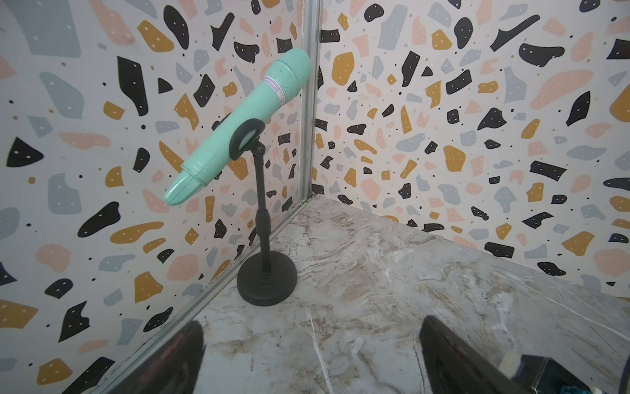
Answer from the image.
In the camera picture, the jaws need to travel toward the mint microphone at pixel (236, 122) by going up.
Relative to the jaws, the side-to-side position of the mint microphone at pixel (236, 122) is 8 cm left.
